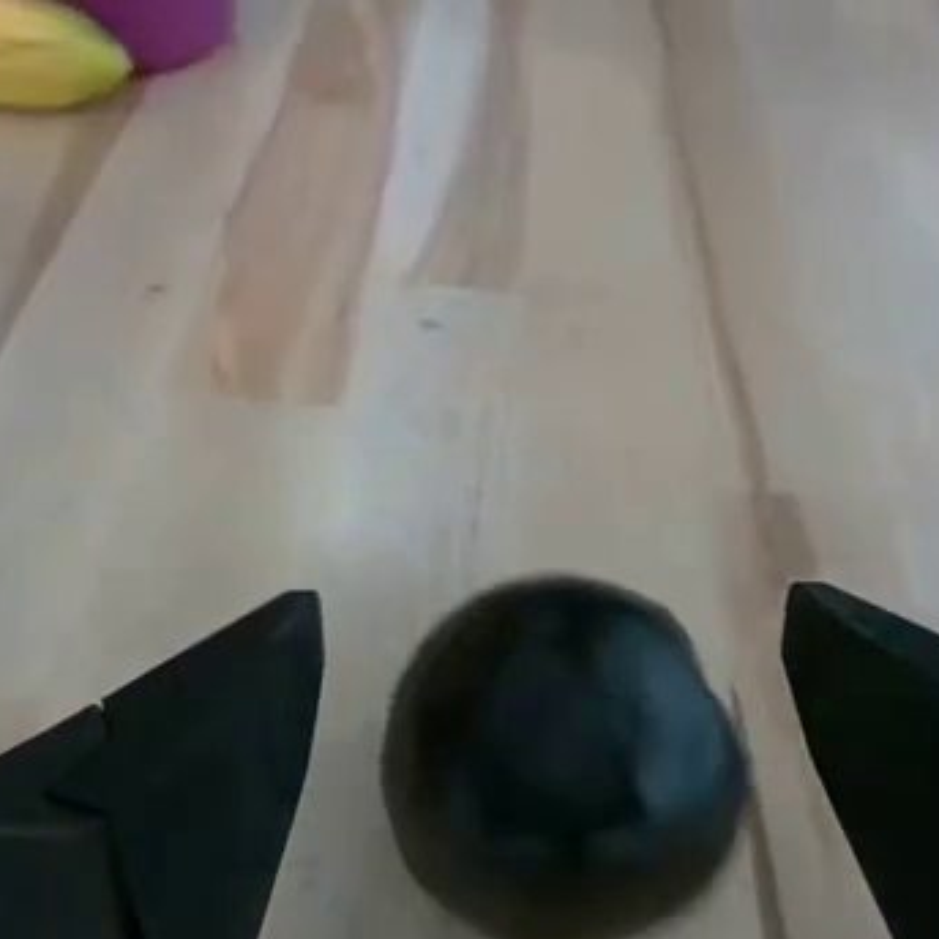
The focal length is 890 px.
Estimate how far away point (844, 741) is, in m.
0.09
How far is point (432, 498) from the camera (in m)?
0.20
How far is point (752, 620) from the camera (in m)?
0.19
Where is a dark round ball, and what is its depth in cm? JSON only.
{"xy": [563, 768], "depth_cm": 11.7}
